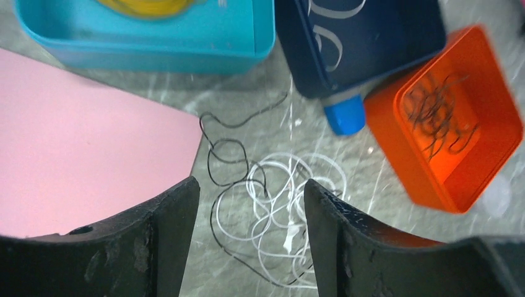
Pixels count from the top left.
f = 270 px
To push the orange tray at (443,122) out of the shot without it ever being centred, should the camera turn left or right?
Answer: left
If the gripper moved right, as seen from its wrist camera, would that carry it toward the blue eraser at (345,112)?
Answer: yes
